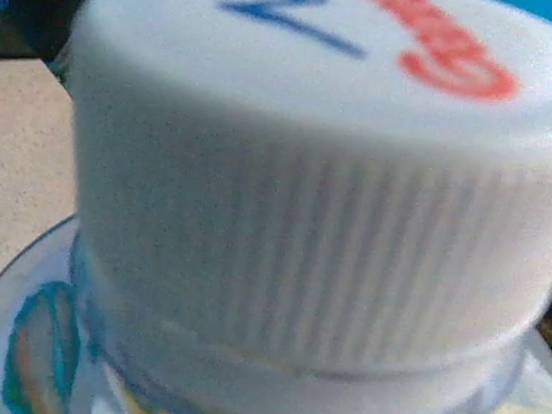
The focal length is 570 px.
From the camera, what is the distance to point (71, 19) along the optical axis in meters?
0.75

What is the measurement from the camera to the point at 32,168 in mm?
623

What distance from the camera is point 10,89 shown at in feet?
2.24

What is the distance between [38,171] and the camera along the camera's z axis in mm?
627

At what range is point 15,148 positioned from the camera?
24.55 inches

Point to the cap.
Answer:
(345, 159)

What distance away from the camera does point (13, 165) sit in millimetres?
606
